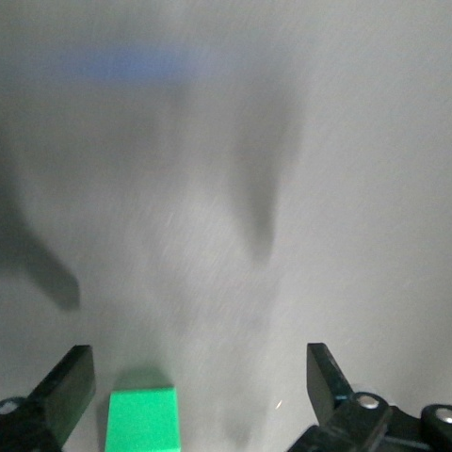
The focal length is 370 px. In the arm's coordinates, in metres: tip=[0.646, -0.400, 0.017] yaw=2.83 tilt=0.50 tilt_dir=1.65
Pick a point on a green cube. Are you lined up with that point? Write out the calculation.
Green cube: at (142, 419)
Going straight down, the gripper lands at: (194, 331)
Gap right in the picture: about -0.030 m
Gap up in the picture: about -0.031 m
Picture right, in the arm's axes = (cos(yaw), sin(yaw)) = (cos(2.83), sin(2.83)) = (-0.952, 0.307)
Picture up, in the arm's axes = (-sin(yaw), cos(yaw)) = (-0.307, -0.952)
Move = gap right * picture right + gap up * picture up = -0.030 * (-0.952, 0.307) + (-0.031) * (-0.307, -0.952) = (0.038, 0.020) m
Target = tip + move = (0.646, -0.400) + (0.038, 0.020) = (0.684, -0.380) m
Distance to move = sqrt(0.038^2 + 0.020^2) = 0.043 m
Lined up (within 0.02 m)? 0.043 >= 0.02, so no
